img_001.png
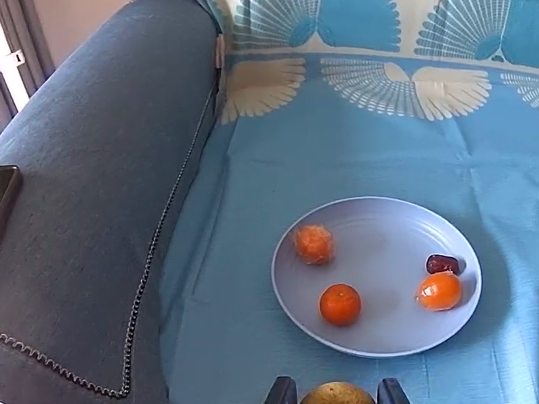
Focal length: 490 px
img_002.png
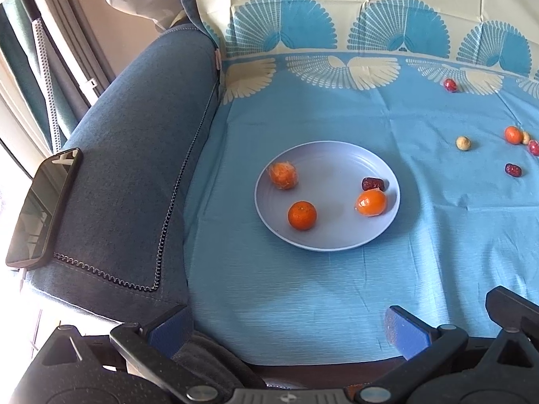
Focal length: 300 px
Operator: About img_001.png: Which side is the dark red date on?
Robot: right
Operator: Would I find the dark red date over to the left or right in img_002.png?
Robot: right
